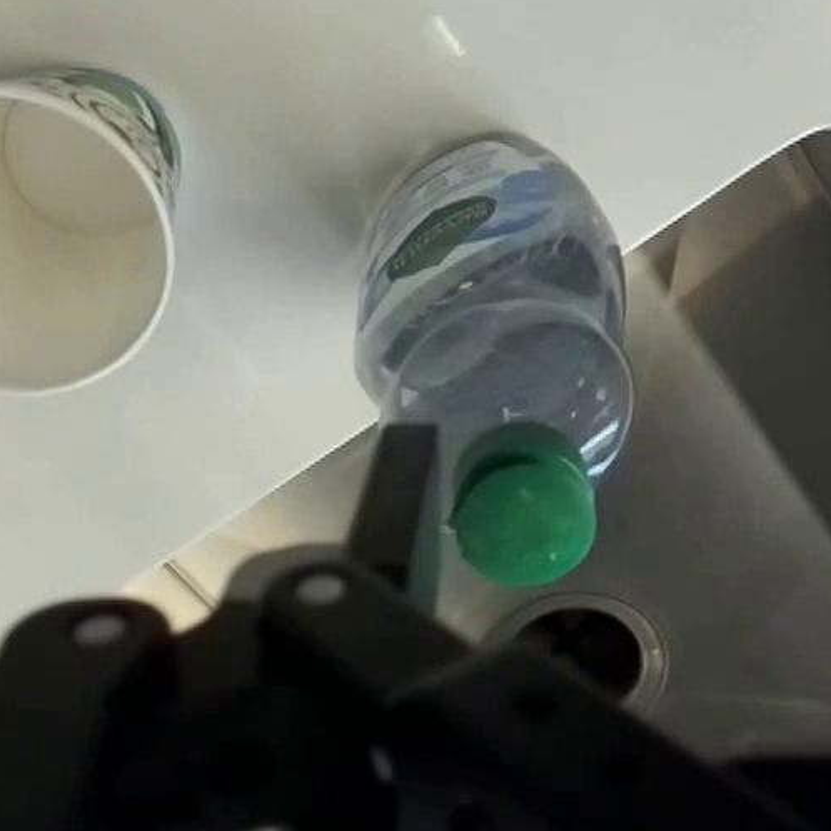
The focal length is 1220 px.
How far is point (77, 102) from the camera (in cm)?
33.7
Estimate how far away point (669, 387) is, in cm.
69.4
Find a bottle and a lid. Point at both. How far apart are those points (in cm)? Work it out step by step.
Bottle: pixel (491, 234), depth ≈ 34.4 cm
Lid: pixel (523, 519), depth ≈ 25.2 cm
Offset across the image ≈ 6.9 cm
Depth offset = 34.4 - 25.2 = 9.2 cm
Distance = √(offset across the image² + depth offset²) = √(6.9² + 9.2²) = 11.5 cm
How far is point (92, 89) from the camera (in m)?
0.379
